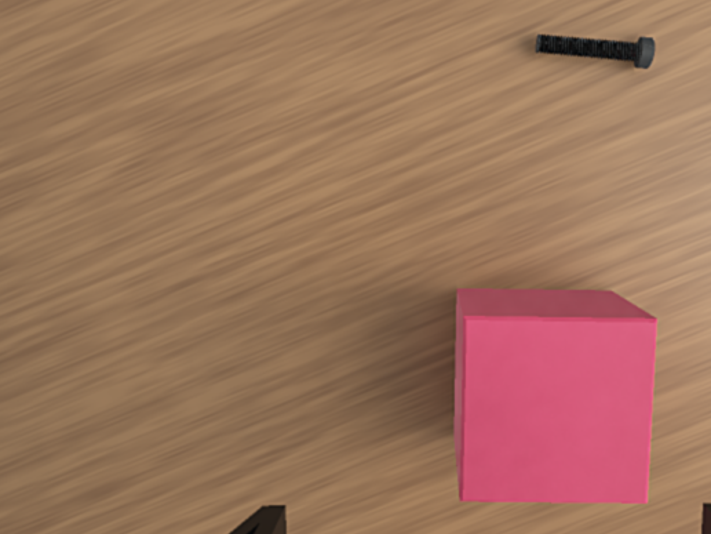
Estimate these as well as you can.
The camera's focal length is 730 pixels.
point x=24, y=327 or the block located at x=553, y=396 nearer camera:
The block located at x=553, y=396.
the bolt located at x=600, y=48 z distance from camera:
178 millimetres.
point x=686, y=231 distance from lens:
187 millimetres.
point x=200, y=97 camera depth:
196 millimetres.
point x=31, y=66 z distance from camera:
200 millimetres.
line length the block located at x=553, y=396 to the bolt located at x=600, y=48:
89 millimetres.
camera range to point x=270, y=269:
200 millimetres.
